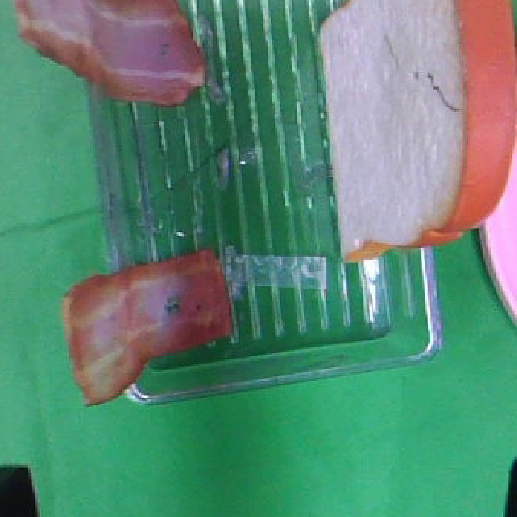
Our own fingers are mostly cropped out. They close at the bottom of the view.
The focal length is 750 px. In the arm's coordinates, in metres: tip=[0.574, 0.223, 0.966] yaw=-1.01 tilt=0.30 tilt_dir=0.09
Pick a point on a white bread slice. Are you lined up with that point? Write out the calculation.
White bread slice: pixel (419, 55)
Spot straight below the gripper: (190, 336)
Error right in the image ≈ 0.069 m
Error up in the image ≈ 0.106 m
Image right, in the arm's axes = (cos(yaw), sin(yaw)) = (cos(-1.01), sin(-1.01)) = (0.532, -0.847)
Image up, in the arm's axes = (-sin(yaw), cos(yaw)) = (0.847, 0.532)
Move = error right × image right + error up × image up = 0.069 × (0.532, -0.847) + 0.106 × (0.847, 0.532) = (0.126, -0.002) m
New position = tip + move = (0.574, 0.223) + (0.126, -0.002) = (0.700, 0.221) m
Distance to move = √(0.126² + (-0.002)²) = 0.126 m
Lined up (within 0.02 m)? 0.126 ≥ 0.02, so no
